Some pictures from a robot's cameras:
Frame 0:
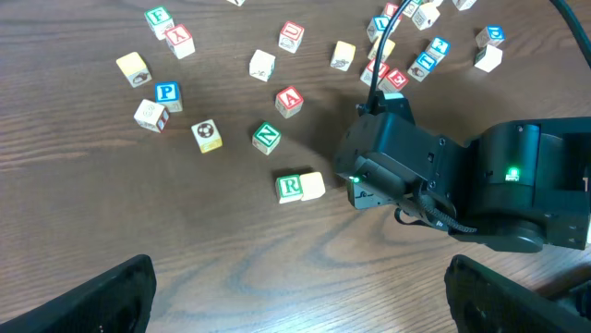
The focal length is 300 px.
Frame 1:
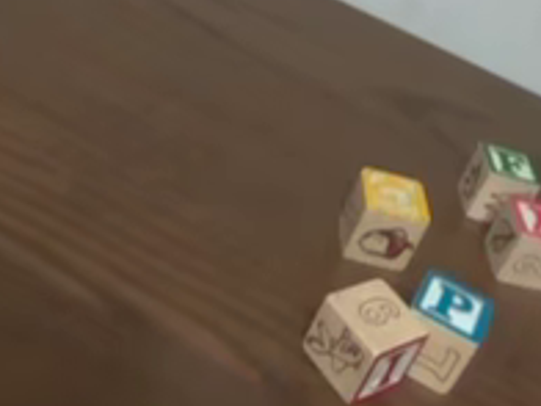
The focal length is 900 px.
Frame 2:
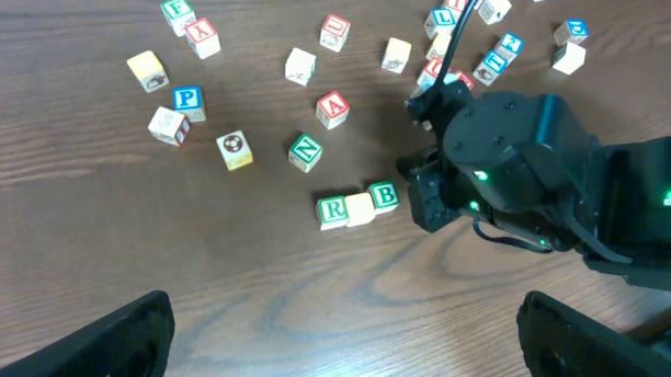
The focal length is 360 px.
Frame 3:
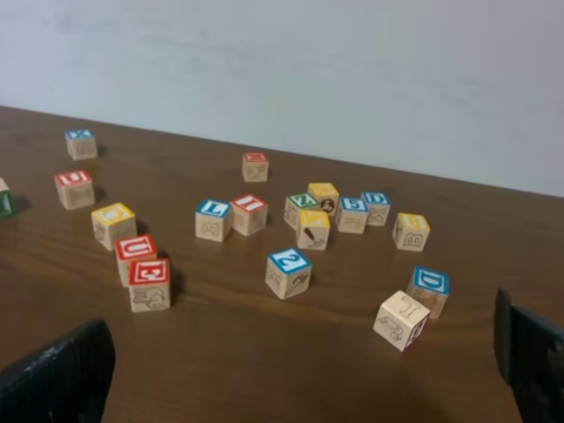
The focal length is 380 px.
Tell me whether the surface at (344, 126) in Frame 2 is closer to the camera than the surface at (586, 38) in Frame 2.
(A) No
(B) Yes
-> (B) Yes
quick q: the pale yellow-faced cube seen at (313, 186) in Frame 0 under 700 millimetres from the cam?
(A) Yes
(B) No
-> (A) Yes
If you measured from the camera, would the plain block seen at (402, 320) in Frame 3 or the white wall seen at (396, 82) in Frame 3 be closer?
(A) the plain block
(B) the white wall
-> (A) the plain block
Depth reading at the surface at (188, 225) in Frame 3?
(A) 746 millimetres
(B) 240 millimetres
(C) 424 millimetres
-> (C) 424 millimetres
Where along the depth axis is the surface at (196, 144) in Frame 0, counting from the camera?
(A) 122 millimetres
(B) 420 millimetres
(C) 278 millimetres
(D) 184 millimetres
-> (B) 420 millimetres
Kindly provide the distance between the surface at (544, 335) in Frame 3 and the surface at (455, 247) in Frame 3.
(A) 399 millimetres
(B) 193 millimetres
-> (A) 399 millimetres
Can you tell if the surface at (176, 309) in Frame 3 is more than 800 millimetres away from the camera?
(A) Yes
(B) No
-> (B) No
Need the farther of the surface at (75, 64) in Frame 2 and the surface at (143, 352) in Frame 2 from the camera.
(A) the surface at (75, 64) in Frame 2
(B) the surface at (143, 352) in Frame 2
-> (A) the surface at (75, 64) in Frame 2
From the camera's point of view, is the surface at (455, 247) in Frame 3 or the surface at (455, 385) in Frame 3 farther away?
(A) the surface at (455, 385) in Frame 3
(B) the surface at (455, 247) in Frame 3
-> (B) the surface at (455, 247) in Frame 3
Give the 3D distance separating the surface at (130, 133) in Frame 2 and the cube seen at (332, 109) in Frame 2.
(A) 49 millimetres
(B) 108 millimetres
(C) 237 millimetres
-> (C) 237 millimetres
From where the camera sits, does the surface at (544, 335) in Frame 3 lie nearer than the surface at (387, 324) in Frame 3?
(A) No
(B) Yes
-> (B) Yes
